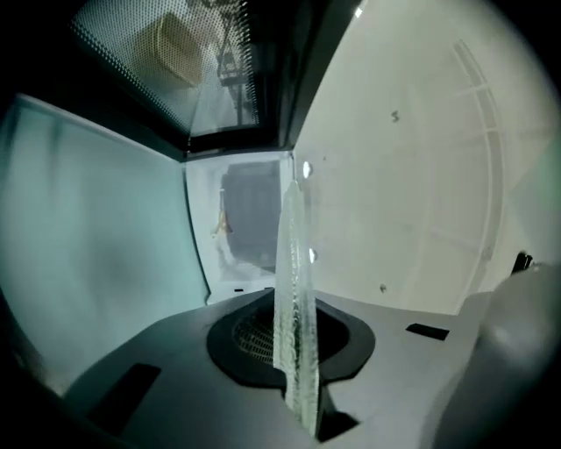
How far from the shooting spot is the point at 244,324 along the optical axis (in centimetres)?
6.5

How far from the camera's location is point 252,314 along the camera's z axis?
2.78 inches
